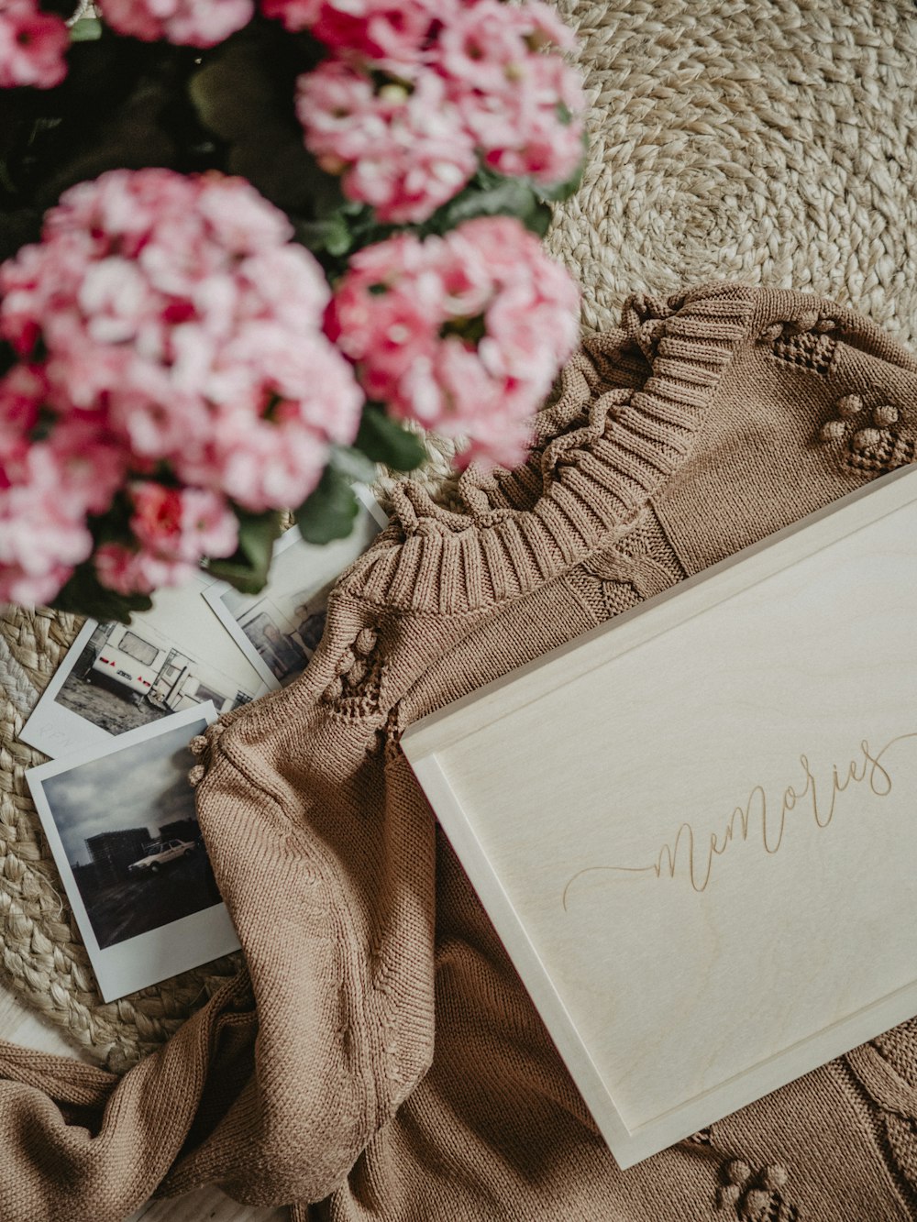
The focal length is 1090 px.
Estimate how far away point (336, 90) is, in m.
0.249
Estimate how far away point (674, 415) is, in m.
0.458
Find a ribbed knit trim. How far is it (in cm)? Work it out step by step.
Position in the image: (568, 472)
Opposite edges: (381, 604), (752, 303)
Apparent size = √((752 - 381)² + (604 - 303)²) = 478 px
Physical size ≈ 20.1 cm
Distance = focal length × physical size / apparent size = 1090 × 20.1 / 478 = 45.8 cm
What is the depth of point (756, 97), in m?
0.493
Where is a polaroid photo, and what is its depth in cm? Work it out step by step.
Position in the image: (136, 853)
Opposite edges: (116, 738), (156, 983)
Apparent size = √((156 - 116)² + (983 - 738)²) = 248 px
Physical size ≈ 11.5 cm
Distance = focal length × physical size / apparent size = 1090 × 11.5 / 248 = 50.5 cm
